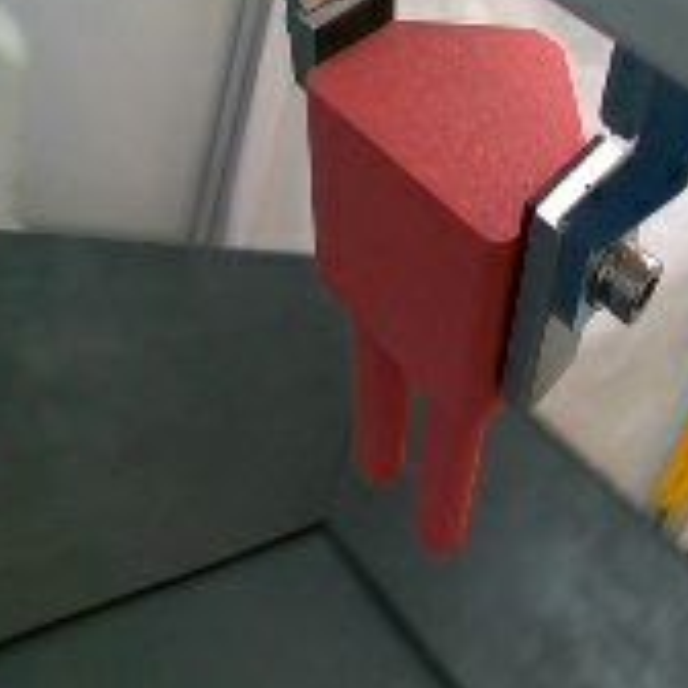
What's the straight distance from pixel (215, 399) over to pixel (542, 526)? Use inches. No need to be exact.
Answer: 12 inches
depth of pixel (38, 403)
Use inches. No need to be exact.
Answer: 18 inches
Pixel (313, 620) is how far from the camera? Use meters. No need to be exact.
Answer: 0.54 meters
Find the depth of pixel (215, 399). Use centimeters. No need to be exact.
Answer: 56 centimeters
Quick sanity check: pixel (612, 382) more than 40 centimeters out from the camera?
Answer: yes
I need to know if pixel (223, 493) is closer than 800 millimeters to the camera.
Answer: yes
